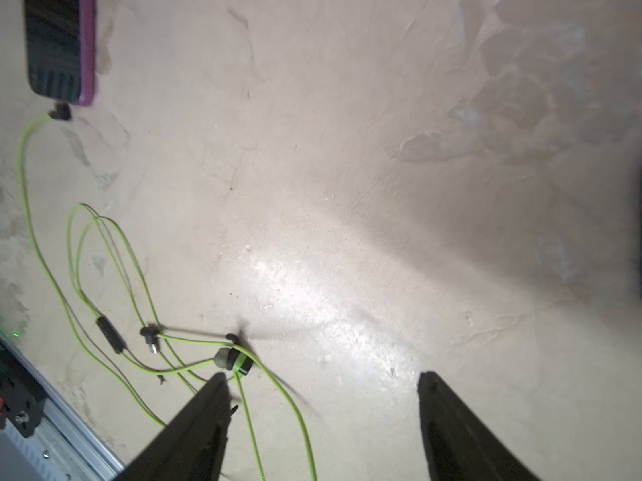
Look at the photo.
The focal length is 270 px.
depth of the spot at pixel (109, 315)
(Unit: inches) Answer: 9.9 in
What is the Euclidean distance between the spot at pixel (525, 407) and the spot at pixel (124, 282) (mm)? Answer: 297 mm
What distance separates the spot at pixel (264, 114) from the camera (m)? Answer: 0.167 m
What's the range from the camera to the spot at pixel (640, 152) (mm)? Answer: 110 mm
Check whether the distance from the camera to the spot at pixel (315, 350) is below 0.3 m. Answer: yes
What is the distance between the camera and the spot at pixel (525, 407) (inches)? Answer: 5.5 in
